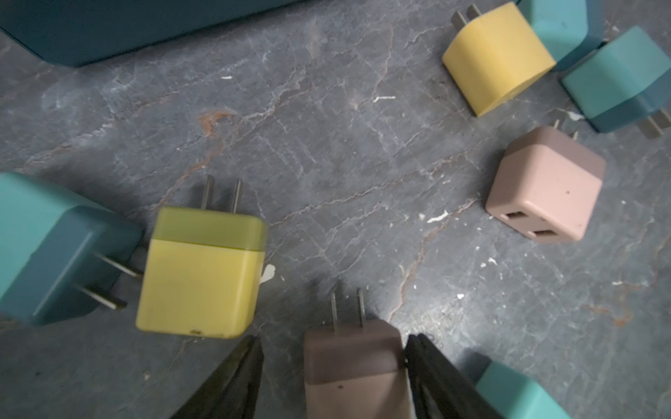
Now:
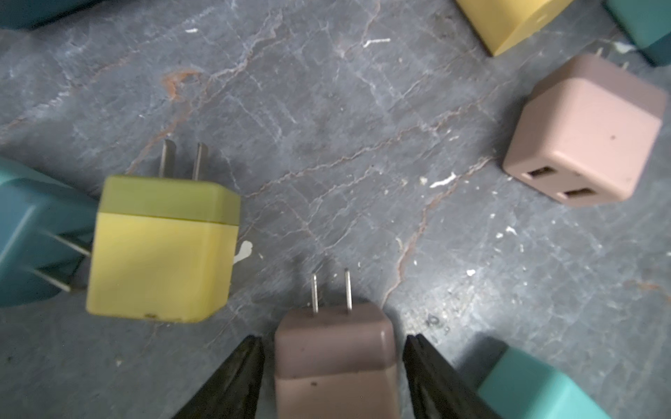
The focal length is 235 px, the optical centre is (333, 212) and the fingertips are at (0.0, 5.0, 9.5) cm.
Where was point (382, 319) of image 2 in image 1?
[391, 332]
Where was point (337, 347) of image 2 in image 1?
[356, 357]
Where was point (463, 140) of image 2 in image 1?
[453, 183]
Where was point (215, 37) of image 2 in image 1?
[247, 84]
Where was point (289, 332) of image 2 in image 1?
[316, 344]
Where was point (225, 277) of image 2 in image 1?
[254, 298]
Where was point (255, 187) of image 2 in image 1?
[279, 217]
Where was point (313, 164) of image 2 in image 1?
[329, 199]
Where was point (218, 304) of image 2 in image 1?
[249, 322]
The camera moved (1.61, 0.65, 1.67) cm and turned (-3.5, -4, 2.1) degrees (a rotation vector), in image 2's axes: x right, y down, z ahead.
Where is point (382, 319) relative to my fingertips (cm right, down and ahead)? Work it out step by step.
In image 1: (391, 332)
Lens distortion: small
With the camera's turn undone = (391, 332) rotated by (3.5, 4, -2.1) degrees = (411, 314)
Disparity in x = 411 - 382 = 29 px
Pixels from centre = 411 - 333 = 78 px
Depth = (focal length * move right - pixels from centre * move ahead) / disparity = (235 * 1.61 - 78 * 1.67) / 29 = (378.35 - 130.26) / 29 = 248.09 / 29 = 8.6 cm
Right of the camera ~ 1.8 cm
Down from the camera ~ 3.7 cm
From the fingertips = (right, down, depth) - fingertips = (1.8, 3.7, 8.6) - (0.0, 5.0, 9.5) = (1.8, -1.3, -0.9) cm
Between the fingers? maybe
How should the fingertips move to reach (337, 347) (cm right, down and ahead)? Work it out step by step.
In image 1: (356, 357)
Lens distortion: small
With the camera's turn undone = (356, 357) rotated by (3.5, 4, -2.1) degrees = (377, 338)
Disparity in x = 377 - 337 = 40 px
Pixels from centre = 377 - 333 = 44 px
Depth = (focal length * move right - pixels from centre * move ahead) / disparity = (235 * 1.61 - 44 * 1.67) / 40 = (378.35 - 73.48) / 40 = 304.87 / 40 = 7.6 cm
Right of the camera ~ 0.1 cm
Down from the camera ~ 4.1 cm
From the fingertips = (right, down, depth) - fingertips = (0.1, 4.1, 7.6) - (0.0, 5.0, 9.5) = (0.1, -0.9, -1.9) cm
Between the fingers? maybe
